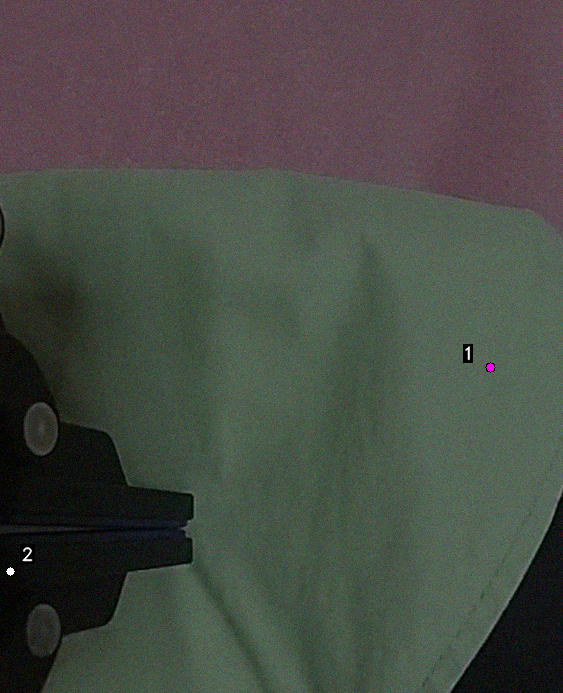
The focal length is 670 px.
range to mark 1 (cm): 15.6
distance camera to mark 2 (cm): 7.8
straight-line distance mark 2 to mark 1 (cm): 11.9
